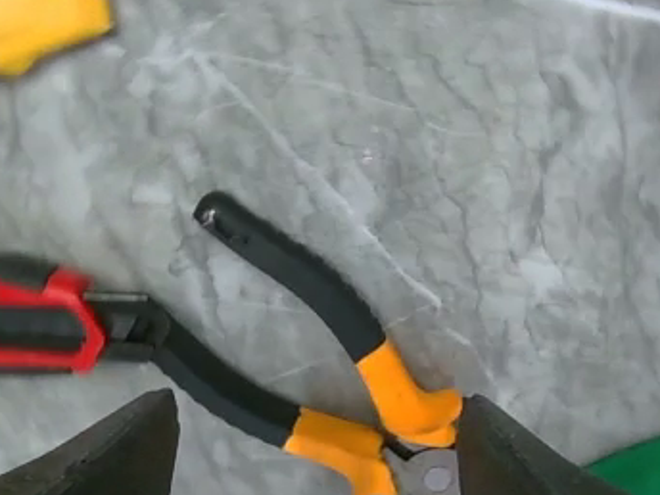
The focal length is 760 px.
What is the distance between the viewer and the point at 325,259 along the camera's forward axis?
0.208 metres

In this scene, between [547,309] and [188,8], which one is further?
[547,309]

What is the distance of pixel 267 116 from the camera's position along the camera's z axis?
197 mm

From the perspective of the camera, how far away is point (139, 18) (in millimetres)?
191

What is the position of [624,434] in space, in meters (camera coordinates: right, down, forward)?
(0.089, 0.056, 0.221)

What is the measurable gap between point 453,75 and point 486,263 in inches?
2.00

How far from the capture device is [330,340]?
8.49 inches

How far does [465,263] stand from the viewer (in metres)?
0.207

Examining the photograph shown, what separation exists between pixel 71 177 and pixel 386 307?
9.2 centimetres

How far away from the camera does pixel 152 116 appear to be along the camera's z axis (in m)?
0.198

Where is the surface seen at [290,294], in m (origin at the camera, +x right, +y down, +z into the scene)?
(-0.011, 0.013, 0.212)

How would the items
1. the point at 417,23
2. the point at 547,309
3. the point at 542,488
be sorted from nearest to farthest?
the point at 542,488 → the point at 417,23 → the point at 547,309

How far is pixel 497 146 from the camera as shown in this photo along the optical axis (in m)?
0.197

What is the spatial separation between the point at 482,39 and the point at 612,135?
42 millimetres

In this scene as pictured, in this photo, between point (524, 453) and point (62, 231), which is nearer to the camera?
point (524, 453)

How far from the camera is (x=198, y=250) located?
209 millimetres

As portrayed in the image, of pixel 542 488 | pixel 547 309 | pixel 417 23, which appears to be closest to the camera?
pixel 542 488

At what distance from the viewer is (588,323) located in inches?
8.30

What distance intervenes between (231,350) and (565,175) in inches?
4.09

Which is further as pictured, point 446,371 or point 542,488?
point 446,371

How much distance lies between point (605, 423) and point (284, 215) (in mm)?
113

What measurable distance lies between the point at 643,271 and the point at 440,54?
8.1cm

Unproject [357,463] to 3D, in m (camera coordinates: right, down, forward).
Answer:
(0.008, 0.062, 0.211)
